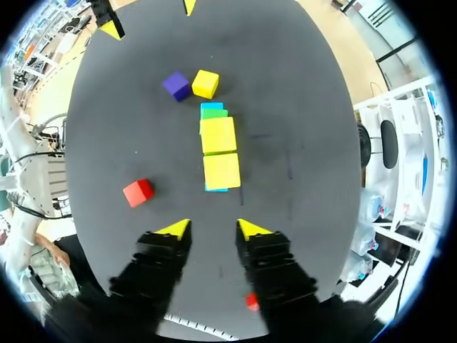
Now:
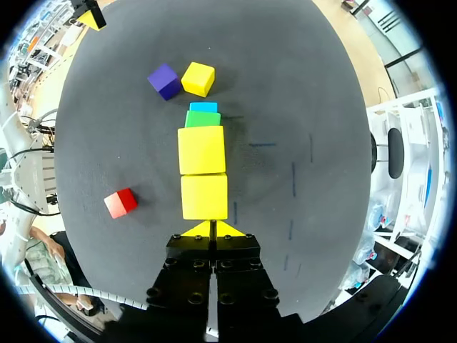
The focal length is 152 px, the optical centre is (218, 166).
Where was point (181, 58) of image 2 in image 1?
[188, 66]
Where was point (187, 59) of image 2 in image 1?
[193, 67]
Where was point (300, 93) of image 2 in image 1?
[291, 93]
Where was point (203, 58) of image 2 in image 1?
[207, 66]
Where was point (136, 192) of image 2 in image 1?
[153, 182]
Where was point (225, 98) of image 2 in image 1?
[228, 100]
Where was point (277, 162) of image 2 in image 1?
[274, 151]
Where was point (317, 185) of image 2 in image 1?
[310, 171]
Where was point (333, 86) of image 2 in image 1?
[321, 85]
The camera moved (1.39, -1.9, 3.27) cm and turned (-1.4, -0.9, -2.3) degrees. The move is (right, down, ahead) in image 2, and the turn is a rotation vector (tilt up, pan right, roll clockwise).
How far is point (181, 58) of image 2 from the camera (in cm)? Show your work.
Match in image 1: (188, 66)
Lens distortion: too large to triangulate
Depth by eye ≈ 17.5 cm
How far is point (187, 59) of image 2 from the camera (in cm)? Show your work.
Match in image 1: (193, 67)
Lens distortion: too large to triangulate
Depth by eye ≈ 17.5 cm
